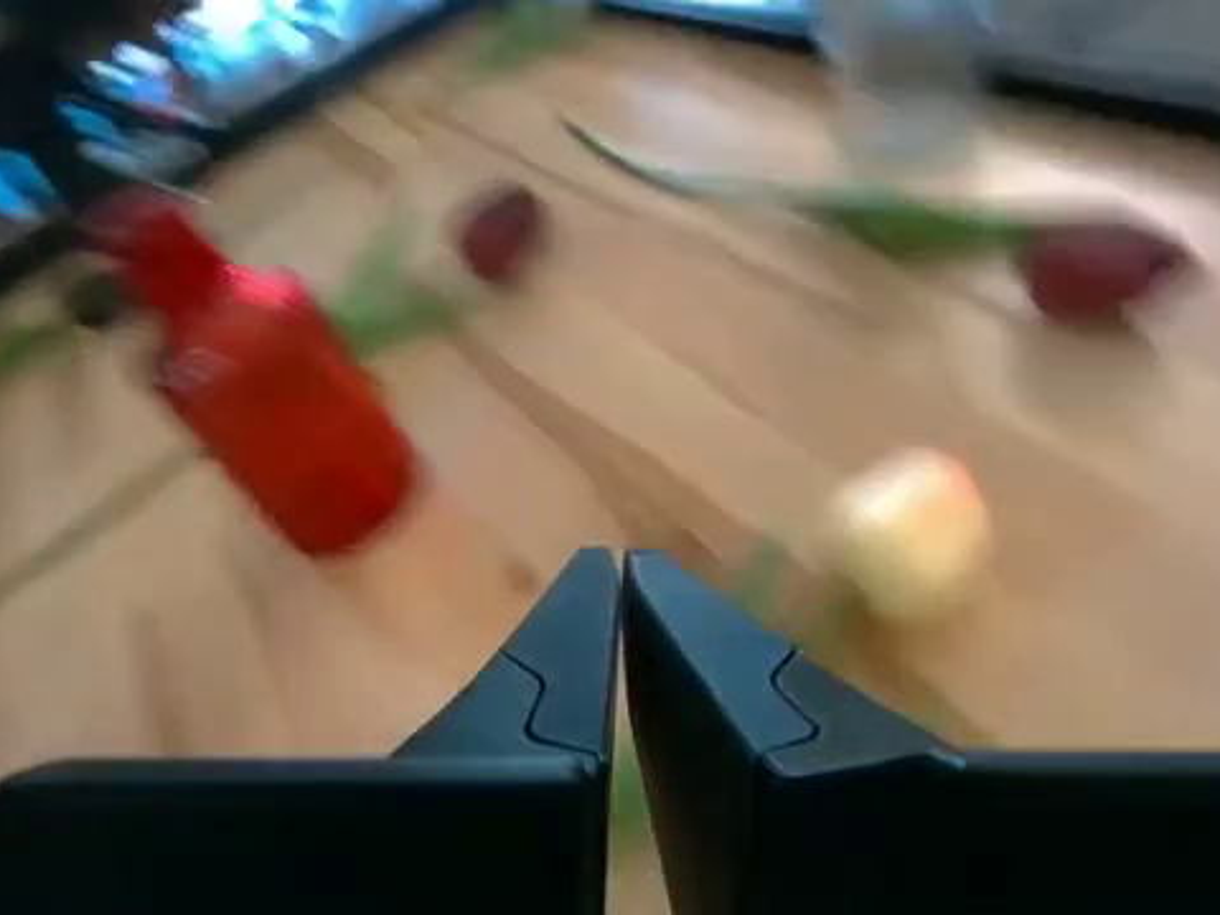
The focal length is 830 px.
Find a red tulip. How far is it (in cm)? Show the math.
Position in the image: (1099, 265)
Edges: (1105, 224), (1105, 321)
Span in the image = 321 - 224 = 97 px
Real span ≈ 2.6 cm
Distance from the camera = focal length · real span / span in the image = 830 · 2.6 / 97 = 22.2 cm
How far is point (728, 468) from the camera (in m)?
0.234
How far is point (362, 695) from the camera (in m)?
0.225
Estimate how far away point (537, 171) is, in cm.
37.3
